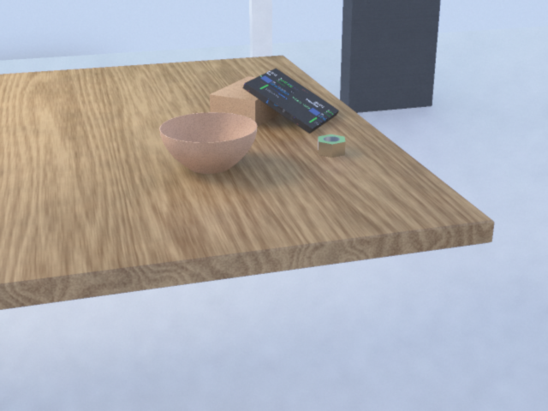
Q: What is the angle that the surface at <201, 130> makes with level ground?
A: 62 deg
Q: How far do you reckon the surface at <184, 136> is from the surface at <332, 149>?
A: 8.3 inches
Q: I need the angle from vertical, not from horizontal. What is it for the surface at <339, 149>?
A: 0 deg
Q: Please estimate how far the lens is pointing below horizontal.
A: 24 deg
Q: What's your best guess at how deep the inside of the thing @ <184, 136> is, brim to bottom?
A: 2.0 inches
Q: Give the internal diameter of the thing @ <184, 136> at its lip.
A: 5.1 inches
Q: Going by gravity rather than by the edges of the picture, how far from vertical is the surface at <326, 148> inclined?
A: 1 deg
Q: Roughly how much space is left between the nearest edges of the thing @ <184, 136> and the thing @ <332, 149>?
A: 3.8 inches
